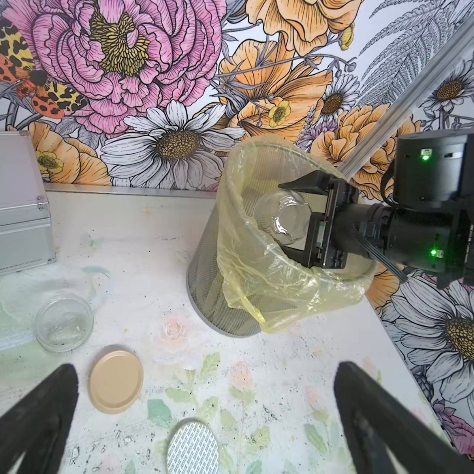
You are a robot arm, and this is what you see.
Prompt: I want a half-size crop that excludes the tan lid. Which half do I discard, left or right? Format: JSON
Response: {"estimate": "left"}

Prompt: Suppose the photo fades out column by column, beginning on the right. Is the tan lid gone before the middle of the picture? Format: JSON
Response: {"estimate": "no"}

